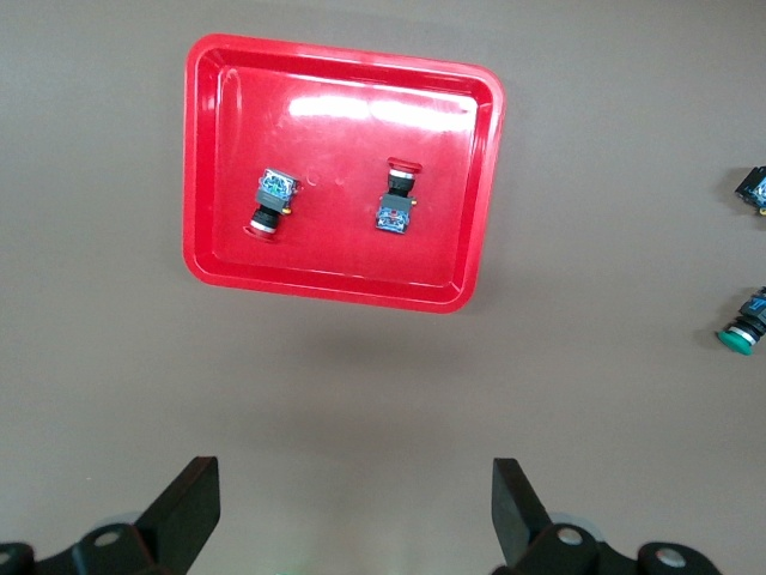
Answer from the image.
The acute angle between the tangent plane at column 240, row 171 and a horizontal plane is 0 deg.
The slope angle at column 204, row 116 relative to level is 64 deg.
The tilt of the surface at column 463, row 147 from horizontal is 2 deg.
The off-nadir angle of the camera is 13 deg.
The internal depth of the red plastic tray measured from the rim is 2.9 cm.
